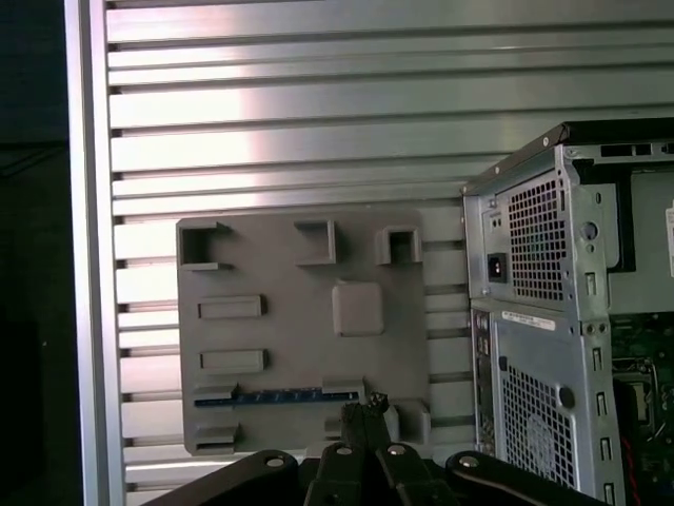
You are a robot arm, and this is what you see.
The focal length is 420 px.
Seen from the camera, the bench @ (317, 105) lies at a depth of 38.2 cm.
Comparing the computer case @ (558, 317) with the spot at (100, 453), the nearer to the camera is the computer case @ (558, 317).
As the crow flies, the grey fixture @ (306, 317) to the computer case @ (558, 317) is 20.6 cm.
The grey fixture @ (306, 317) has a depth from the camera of 36.9 cm.
